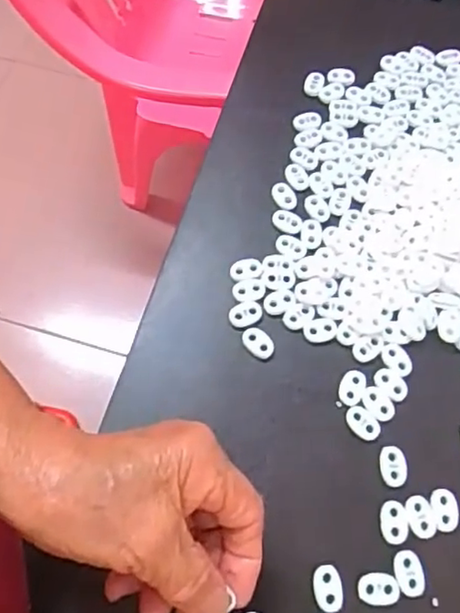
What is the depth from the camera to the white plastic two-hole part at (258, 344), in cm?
39.8
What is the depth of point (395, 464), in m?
0.36
